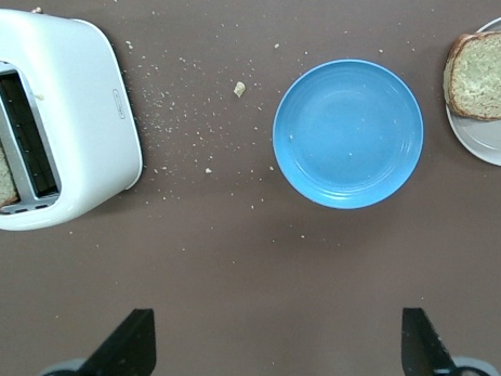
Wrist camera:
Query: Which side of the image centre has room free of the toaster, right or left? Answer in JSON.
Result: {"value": "right"}
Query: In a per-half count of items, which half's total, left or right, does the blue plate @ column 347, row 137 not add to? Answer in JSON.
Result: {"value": "left"}
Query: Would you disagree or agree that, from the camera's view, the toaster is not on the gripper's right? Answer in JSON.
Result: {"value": "agree"}
